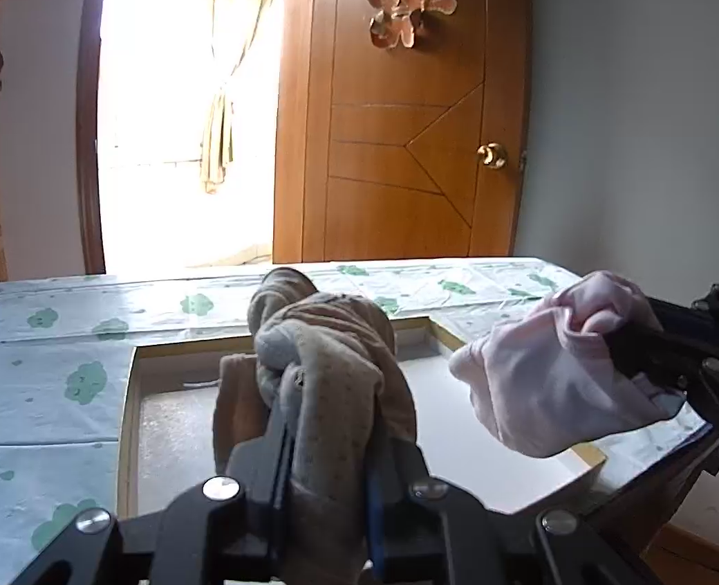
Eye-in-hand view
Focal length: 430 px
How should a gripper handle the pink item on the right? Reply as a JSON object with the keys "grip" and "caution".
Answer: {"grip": "Pinch a fold of the soft fabric firmly enough that it does not slip", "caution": "Move it slowly and avoid snagging or stretching the fabric"}
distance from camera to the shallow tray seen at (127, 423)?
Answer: 25.0 cm
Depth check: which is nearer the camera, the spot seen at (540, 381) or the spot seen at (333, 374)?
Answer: The spot seen at (333, 374)
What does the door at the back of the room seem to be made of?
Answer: The door seems to be made of wood.
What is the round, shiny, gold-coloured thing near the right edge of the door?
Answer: It is a doorknob.
